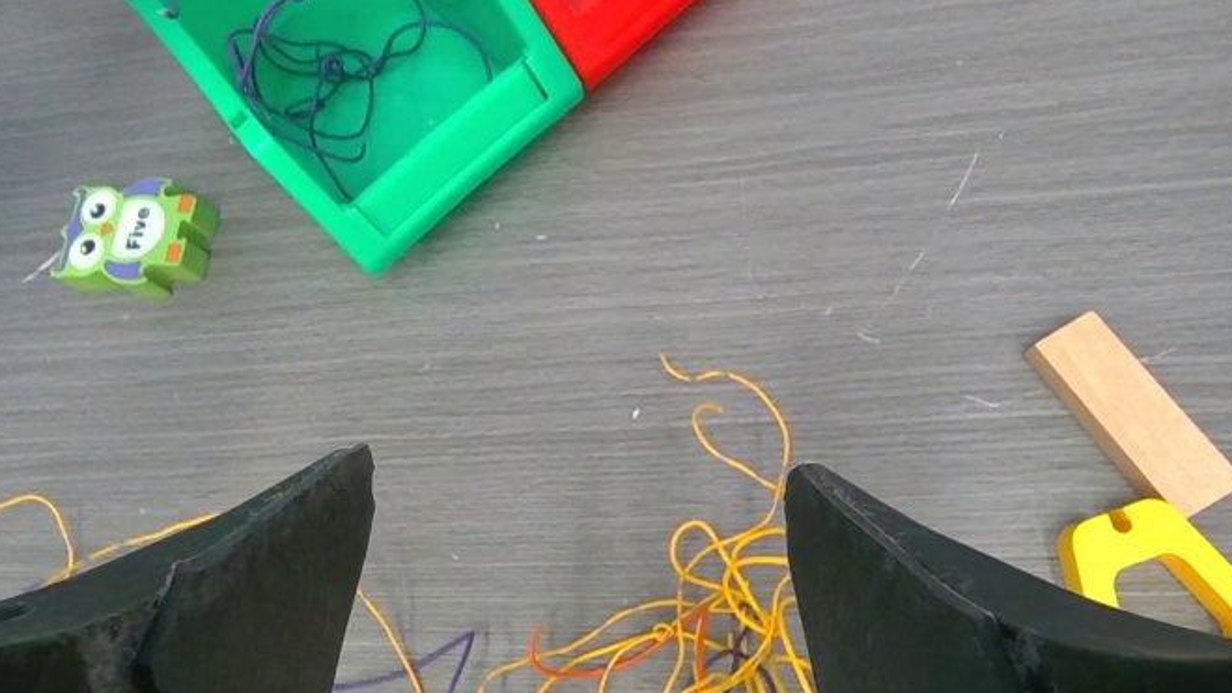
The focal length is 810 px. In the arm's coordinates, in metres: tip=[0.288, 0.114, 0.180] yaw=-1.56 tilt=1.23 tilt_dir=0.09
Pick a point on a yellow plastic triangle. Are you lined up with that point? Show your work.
Yellow plastic triangle: at (1137, 533)
Spot straight below the gripper: (672, 575)
Gap right in the image ≈ 0.157 m
Gap up in the image ≈ 0.009 m
Image right, in the arm's axes = (cos(yaw), sin(yaw)) = (cos(-1.56), sin(-1.56)) = (0.011, -1.000)
Image up, in the arm's axes = (-sin(yaw), cos(yaw)) = (1.000, 0.011)
Move = gap right × image right + gap up × image up = 0.157 × (0.011, -1.000) + 0.009 × (1.000, 0.011) = (0.011, -0.157) m
Goal = tip + move = (0.288, 0.114) + (0.011, -0.157) = (0.299, -0.043) m
Distance to move = √(0.011² + (-0.157)²) = 0.157 m
Lined up (within 0.02 m)? 0.157 ≥ 0.02, so no
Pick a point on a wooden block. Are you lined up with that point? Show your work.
Wooden block: at (1176, 467)
Spot straight below the gripper: (672, 575)
Gap right in the image ≈ 0.174 m
Gap up in the image ≈ 0.031 m
Image right, in the arm's axes = (cos(yaw), sin(yaw)) = (cos(-1.56), sin(-1.56)) = (0.011, -1.000)
Image up, in the arm's axes = (-sin(yaw), cos(yaw)) = (1.000, 0.011)
Move = gap right × image right + gap up × image up = 0.174 × (0.011, -1.000) + 0.031 × (1.000, 0.011) = (0.033, -0.174) m
Goal = tip + move = (0.288, 0.114) + (0.033, -0.174) = (0.321, -0.060) m
Distance to move = √(0.033² + (-0.174)²) = 0.177 m
Lined up (within 0.02 m)? 0.177 ≥ 0.02, so no
